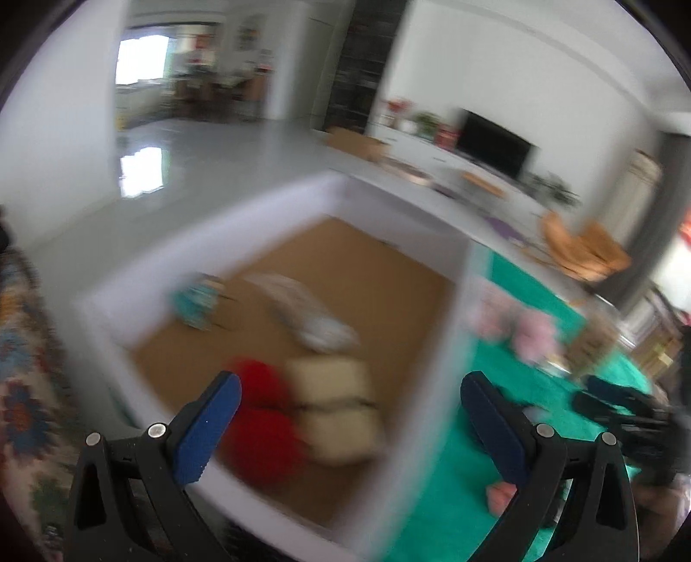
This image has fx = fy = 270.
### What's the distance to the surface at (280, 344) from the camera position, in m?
Its depth is about 0.297 m.

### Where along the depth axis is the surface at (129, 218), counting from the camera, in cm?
I'd say 121.5 cm.

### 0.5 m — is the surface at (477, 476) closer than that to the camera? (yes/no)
Yes.

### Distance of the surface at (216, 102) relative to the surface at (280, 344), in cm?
Close to 445.9 cm.

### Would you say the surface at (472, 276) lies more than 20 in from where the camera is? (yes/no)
No.

